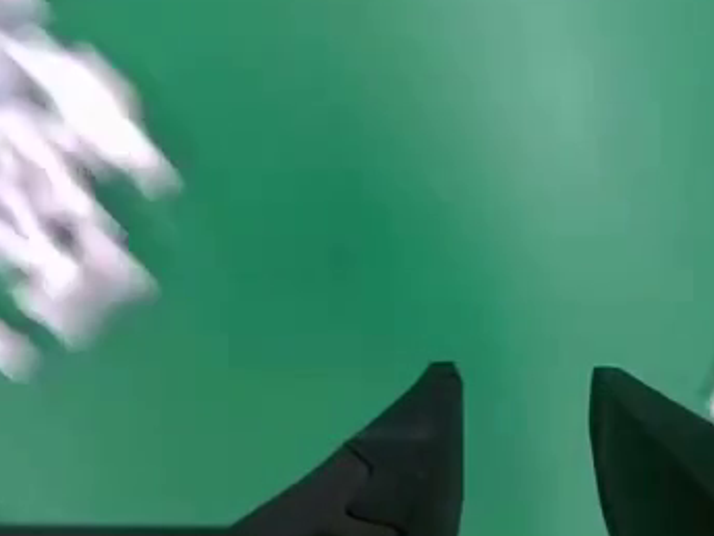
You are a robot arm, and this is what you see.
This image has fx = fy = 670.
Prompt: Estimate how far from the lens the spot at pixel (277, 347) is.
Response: Roughly 16.4 cm.

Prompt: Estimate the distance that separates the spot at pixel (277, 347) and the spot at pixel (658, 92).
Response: It comes to 11.1 cm.

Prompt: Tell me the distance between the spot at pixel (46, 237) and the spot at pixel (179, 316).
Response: Around 3.3 cm.

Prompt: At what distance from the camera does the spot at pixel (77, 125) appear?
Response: I'd say 15.9 cm.

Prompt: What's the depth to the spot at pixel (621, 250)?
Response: Close to 15.9 cm.

